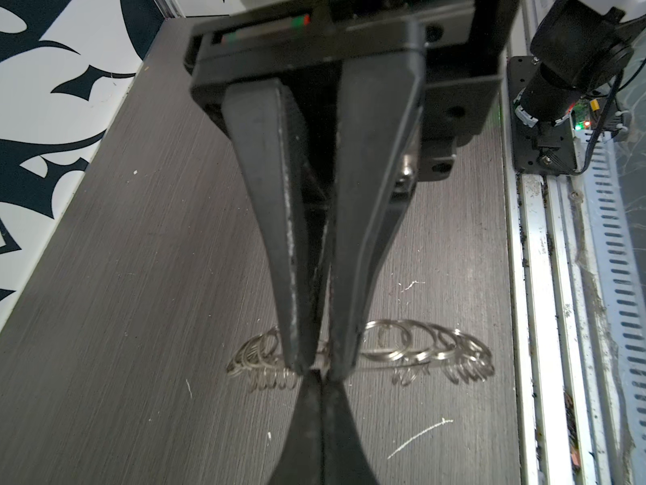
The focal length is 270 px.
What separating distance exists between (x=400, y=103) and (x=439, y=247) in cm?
32.4

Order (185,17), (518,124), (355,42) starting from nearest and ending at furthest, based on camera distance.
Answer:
1. (355,42)
2. (518,124)
3. (185,17)

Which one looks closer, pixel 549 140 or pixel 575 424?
pixel 575 424

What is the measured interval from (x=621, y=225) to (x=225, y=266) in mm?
510

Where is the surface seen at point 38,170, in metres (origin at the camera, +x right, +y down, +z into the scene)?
(-0.494, -0.117, 0.458)

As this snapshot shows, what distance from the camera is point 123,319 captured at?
0.389m

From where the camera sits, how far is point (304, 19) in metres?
0.076

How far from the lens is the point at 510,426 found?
0.289 metres

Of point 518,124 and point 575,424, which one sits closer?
point 575,424

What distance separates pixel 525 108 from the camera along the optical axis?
0.376 m

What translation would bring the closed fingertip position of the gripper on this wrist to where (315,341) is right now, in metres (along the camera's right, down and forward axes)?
(-0.001, -0.018, -0.009)

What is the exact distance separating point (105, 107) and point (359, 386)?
0.687m

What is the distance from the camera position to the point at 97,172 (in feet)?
1.618

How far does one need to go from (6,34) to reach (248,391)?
24.32 inches

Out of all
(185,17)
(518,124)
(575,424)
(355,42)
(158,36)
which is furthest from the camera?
(185,17)

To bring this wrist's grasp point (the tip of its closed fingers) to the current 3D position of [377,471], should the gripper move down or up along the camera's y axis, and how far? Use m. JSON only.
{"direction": "down", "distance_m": 0.176}

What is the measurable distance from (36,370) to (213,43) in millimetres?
526

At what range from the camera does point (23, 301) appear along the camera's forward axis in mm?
425

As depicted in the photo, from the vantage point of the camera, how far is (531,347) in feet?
1.015

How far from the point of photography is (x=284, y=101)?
74mm

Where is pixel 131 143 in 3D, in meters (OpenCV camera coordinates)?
(-0.367, -0.177, 0.504)

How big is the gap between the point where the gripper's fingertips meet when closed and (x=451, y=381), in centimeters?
27.4

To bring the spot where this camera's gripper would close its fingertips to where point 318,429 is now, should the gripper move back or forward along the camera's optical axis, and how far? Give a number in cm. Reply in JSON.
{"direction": "back", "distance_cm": 2.7}

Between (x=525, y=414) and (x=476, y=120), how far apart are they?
1.064 ft

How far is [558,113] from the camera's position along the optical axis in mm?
357

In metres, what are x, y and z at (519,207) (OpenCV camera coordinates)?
(0.264, -0.045, 0.365)

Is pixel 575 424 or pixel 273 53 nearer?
pixel 273 53
